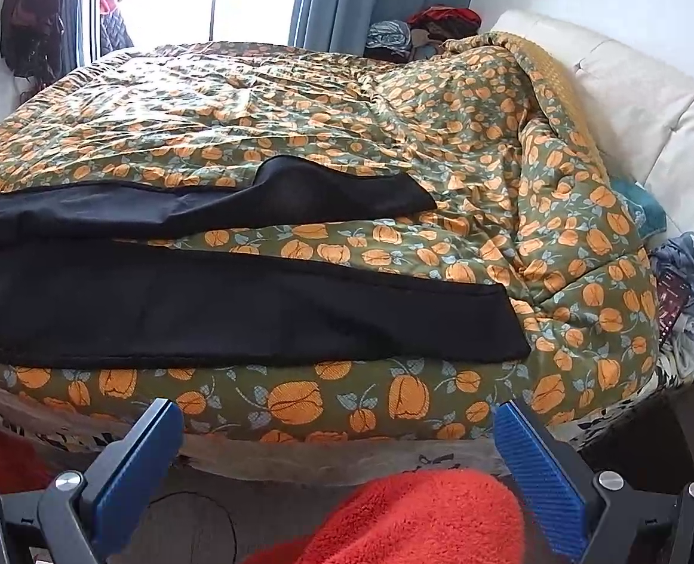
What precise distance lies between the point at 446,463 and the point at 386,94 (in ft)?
3.764

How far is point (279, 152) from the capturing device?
0.752m

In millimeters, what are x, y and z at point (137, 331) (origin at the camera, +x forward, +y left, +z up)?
(358, 232, -54)

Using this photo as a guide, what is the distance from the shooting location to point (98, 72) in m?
1.110

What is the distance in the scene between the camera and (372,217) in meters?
0.623

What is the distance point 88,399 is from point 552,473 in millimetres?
416

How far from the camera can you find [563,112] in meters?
0.757

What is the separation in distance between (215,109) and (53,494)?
102.0 cm

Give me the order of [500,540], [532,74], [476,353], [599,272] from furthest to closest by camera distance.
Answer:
[532,74]
[599,272]
[476,353]
[500,540]

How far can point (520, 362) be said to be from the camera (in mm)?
419

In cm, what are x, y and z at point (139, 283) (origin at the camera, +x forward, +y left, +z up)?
(40.6, 25.8, 0.0)

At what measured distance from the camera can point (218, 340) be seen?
1.219 feet

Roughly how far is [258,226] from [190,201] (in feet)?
0.429

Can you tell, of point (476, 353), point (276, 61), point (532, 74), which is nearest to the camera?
point (476, 353)

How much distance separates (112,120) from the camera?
762 millimetres

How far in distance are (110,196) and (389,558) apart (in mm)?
642

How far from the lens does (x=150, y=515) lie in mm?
578

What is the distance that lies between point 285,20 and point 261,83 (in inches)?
62.22

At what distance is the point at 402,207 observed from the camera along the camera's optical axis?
0.650m

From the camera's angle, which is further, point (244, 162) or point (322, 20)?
point (322, 20)

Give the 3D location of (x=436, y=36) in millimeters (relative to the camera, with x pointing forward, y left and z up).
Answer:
(1970, -592, 1612)

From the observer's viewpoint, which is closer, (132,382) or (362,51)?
(132,382)

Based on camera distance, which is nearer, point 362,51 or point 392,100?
point 392,100
